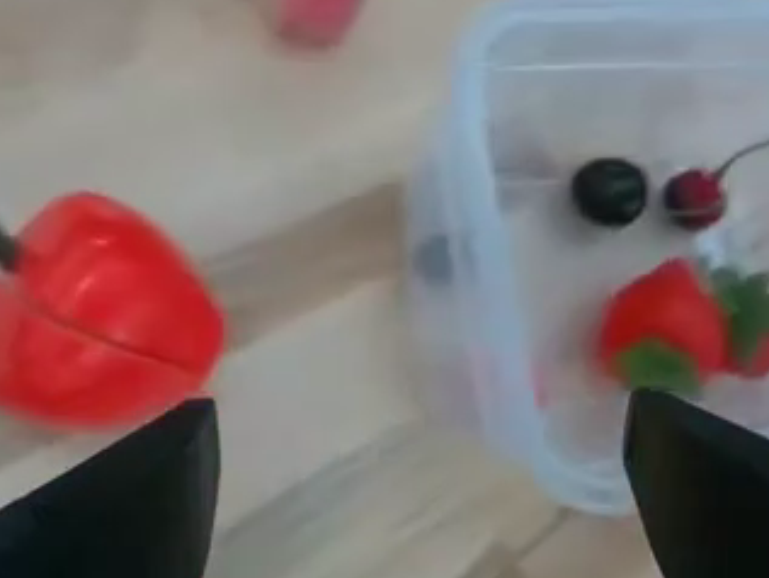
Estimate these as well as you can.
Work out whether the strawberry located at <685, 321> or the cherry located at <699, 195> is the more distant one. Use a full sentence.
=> Of the strawberry located at <685, 321> and the cherry located at <699, 195>, the one with the larger depth is the cherry.
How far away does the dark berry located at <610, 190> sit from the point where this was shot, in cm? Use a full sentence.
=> Looking through the camera, the dark berry located at <610, 190> is about 25.9 centimetres away.
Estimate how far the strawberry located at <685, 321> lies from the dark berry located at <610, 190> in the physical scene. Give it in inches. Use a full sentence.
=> Measured point to point, the dark berry located at <610, 190> and the strawberry located at <685, 321> are 2.0 inches apart.
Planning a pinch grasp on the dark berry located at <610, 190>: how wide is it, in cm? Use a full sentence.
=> The real-world width of the dark berry located at <610, 190> is close to 2.4 centimetres.
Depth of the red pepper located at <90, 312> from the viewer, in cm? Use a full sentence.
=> Looking through the camera, the red pepper located at <90, 312> is about 17.6 centimetres away.
